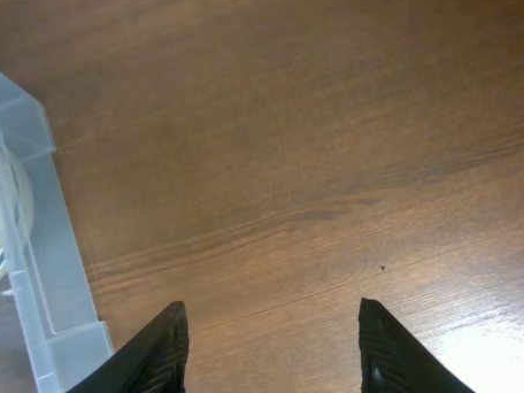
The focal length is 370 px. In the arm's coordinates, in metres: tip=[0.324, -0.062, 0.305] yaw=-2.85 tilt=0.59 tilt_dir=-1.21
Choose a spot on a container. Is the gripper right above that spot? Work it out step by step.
Container: pixel (33, 345)
Going straight down, the gripper lands at: (279, 262)
Offset right in the image ≈ -0.182 m
Offset up in the image ≈ -0.056 m
Image right, in the arm's axes = (cos(yaw), sin(yaw)) = (cos(-2.85), sin(-2.85)) = (-0.958, -0.287)
Image up, in the arm's axes = (-sin(yaw), cos(yaw)) = (0.287, -0.958)
Move = offset right × image right + offset up × image up = -0.182 × (-0.958, -0.287) + (-0.056) × (0.287, -0.958) = (0.158, 0.106) m
New position = tip + move = (0.324, -0.062) + (0.158, 0.106) = (0.482, 0.044) m
Distance to move = √(0.158² + 0.106²) = 0.190 m
Lined up (within 0.02 m)? 0.190 ≥ 0.02, so no
